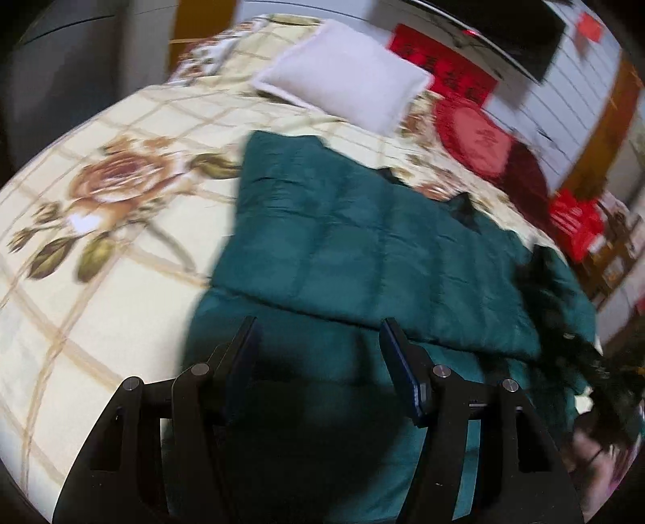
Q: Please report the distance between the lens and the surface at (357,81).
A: 509 millimeters
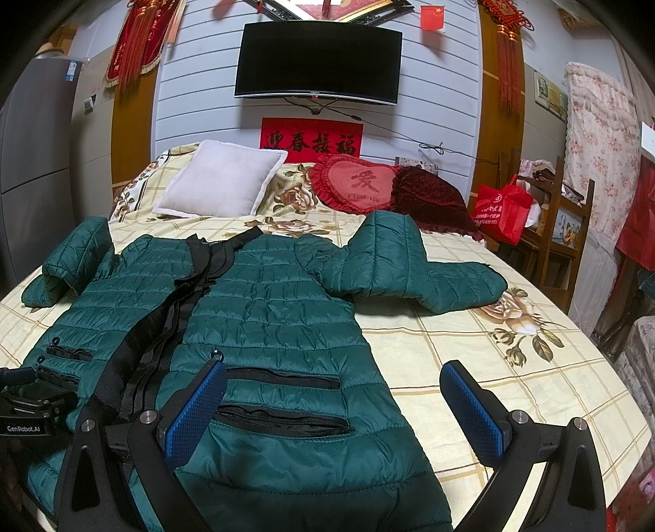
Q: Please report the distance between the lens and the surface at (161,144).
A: 968 millimeters
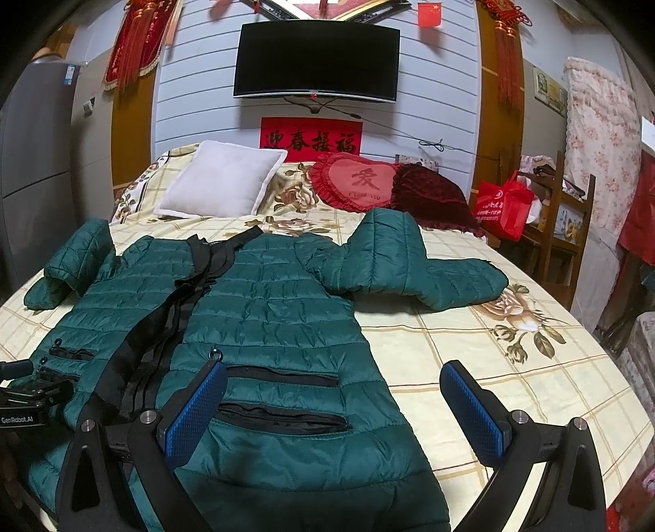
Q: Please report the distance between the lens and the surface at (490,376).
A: 246 millimeters
